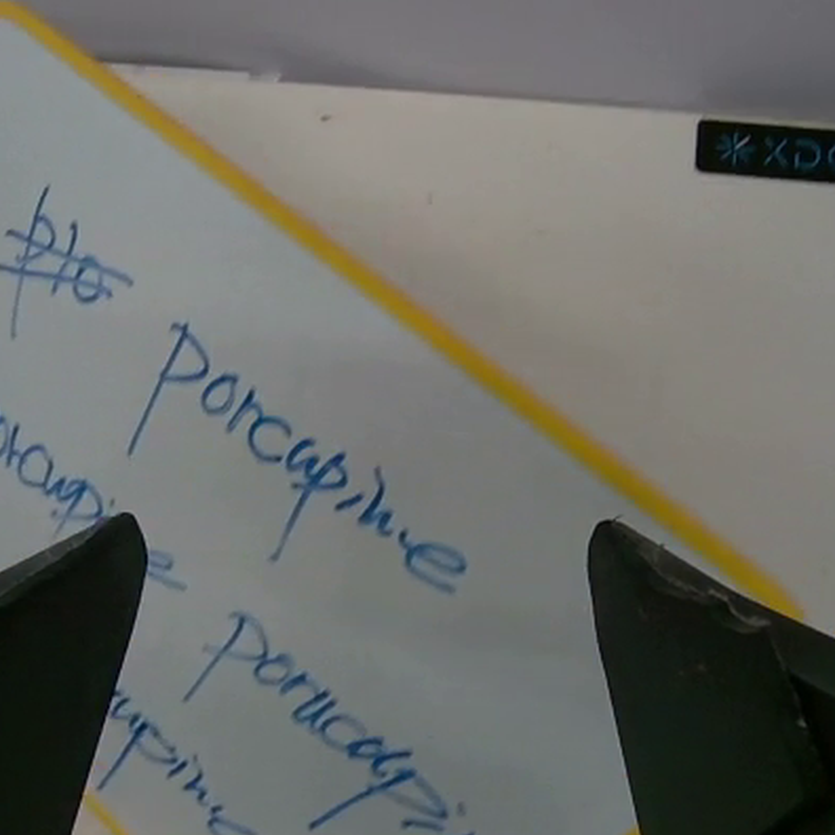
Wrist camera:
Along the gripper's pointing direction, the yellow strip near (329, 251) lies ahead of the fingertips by 118mm.
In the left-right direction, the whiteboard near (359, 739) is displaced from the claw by 8mm left.
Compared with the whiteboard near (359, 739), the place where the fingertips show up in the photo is higher.
